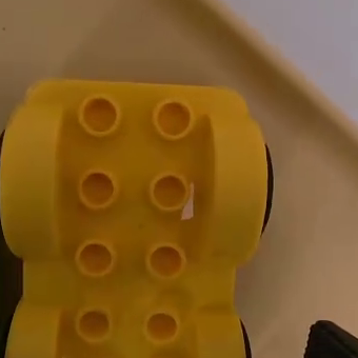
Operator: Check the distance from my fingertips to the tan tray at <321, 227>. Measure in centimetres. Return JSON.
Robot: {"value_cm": 6.5}
